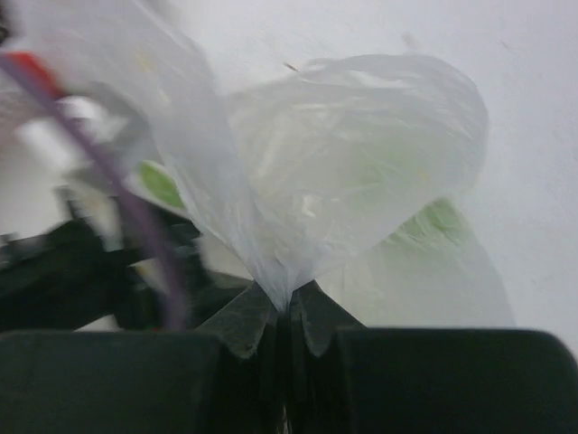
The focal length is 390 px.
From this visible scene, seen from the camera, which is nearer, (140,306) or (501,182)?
(140,306)

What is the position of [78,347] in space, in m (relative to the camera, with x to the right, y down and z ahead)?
(-0.017, 0.011, 0.032)

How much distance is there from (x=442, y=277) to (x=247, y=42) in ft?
0.999

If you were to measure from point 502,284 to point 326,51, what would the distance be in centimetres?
28.9

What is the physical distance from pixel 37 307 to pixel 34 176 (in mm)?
238

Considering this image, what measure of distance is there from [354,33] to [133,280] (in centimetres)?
33.2

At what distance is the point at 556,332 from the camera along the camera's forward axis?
1.204 feet

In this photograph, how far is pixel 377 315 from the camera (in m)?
0.366

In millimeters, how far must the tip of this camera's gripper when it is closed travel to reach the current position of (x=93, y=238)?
114

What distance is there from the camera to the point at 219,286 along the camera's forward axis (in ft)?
0.760

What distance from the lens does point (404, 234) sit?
375 mm

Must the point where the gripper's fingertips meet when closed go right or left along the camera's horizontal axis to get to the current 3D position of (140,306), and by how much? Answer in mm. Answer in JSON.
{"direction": "left", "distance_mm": 79}

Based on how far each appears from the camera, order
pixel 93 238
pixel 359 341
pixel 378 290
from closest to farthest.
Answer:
pixel 359 341 → pixel 93 238 → pixel 378 290

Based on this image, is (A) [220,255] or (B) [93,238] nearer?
(B) [93,238]

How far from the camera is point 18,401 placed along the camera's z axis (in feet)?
0.096

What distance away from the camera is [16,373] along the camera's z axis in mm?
30

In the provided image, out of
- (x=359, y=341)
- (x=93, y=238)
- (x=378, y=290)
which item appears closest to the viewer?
(x=359, y=341)

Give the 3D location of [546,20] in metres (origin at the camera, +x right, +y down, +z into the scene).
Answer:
(0.274, -0.209, 0.409)

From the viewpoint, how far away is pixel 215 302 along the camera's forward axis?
0.728 feet

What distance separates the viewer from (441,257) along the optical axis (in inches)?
14.74

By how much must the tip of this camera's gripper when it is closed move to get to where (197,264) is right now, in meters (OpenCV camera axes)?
(-0.049, 0.008, 0.068)

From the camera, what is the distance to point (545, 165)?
38.9 centimetres

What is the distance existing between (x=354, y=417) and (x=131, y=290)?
0.211 meters

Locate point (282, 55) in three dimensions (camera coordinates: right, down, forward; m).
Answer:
(-0.007, -0.165, 0.400)

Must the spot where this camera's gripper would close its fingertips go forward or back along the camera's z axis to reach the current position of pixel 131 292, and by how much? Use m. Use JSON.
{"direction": "forward", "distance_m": 0.068}

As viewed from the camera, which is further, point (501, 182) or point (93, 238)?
point (501, 182)

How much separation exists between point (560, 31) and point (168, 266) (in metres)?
0.465
